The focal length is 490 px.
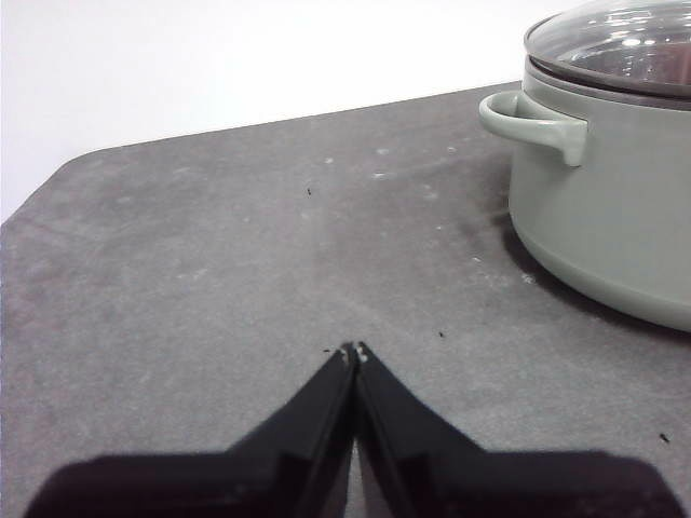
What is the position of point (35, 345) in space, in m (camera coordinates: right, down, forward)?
(-0.228, 0.062, 0.354)

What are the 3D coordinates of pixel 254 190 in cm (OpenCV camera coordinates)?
(-10.9, -7.6, 53.7)

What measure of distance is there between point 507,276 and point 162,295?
0.27 meters

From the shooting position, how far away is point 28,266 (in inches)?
17.90

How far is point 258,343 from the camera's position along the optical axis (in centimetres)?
32.7

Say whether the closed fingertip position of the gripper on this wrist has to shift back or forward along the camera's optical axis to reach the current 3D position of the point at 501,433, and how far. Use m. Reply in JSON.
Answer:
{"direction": "forward", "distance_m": 0.117}

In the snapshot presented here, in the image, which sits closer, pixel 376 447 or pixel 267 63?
pixel 376 447

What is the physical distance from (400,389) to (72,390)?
287 millimetres

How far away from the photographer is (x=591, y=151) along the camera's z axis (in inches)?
10.14

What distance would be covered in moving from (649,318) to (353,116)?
1.708 feet

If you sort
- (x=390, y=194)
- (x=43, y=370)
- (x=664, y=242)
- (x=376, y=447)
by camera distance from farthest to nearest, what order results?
(x=390, y=194) > (x=43, y=370) > (x=664, y=242) > (x=376, y=447)

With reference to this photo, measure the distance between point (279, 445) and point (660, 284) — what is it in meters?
0.25

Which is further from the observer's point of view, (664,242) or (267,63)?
(267,63)

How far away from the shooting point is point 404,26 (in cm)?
70.2

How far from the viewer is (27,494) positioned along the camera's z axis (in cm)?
25.2

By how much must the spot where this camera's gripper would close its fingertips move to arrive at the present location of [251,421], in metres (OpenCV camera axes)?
(-0.057, 0.064, 0.143)

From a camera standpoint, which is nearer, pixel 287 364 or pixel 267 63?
pixel 287 364

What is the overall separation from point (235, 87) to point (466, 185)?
0.40 meters

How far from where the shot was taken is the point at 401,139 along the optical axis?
60.7cm

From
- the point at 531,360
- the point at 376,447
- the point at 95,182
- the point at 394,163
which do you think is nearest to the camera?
the point at 376,447

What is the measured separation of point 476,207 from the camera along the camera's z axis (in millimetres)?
444

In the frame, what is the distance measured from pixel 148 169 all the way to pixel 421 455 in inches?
25.64

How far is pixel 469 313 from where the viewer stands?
0.33m

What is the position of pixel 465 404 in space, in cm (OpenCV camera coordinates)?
(6.1, 7.9, 26.7)

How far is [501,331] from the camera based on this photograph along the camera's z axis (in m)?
0.31

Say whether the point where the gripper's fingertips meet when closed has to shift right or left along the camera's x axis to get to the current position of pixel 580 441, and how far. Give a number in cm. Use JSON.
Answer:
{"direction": "right", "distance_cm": 11.0}

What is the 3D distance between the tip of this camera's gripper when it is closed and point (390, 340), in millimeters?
187
